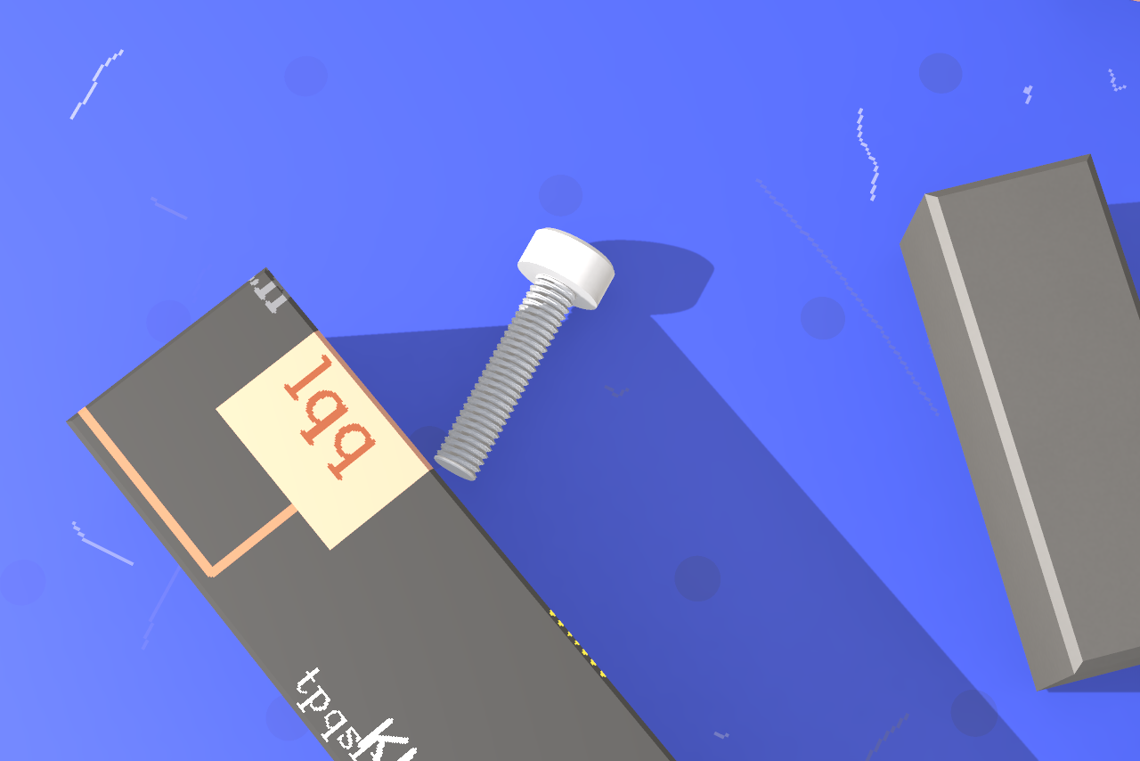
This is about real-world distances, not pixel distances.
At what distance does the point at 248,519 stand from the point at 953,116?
0.146m

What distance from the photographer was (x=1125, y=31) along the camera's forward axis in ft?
1.220

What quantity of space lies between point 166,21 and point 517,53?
6.3 cm

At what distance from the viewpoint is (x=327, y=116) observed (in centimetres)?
36.7

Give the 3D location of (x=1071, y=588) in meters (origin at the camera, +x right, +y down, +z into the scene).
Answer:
(0.076, 0.032, 0.318)

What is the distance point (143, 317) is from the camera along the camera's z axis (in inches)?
14.11

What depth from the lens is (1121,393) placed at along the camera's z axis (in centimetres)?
32.6

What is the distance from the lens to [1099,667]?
318 mm

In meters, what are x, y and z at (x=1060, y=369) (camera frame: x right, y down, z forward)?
(0.076, -0.002, 0.327)

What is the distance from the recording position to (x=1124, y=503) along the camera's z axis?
1.055 ft

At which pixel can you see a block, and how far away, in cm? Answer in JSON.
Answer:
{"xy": [1043, 399], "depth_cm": 32.6}

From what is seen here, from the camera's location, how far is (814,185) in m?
0.365

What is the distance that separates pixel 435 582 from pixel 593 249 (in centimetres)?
7.0

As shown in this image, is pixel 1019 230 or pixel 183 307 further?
pixel 183 307

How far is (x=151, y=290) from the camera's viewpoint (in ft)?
1.180

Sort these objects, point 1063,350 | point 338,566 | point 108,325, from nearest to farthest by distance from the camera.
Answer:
point 338,566 < point 1063,350 < point 108,325

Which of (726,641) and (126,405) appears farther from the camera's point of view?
(726,641)

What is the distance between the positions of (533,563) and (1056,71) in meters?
0.127
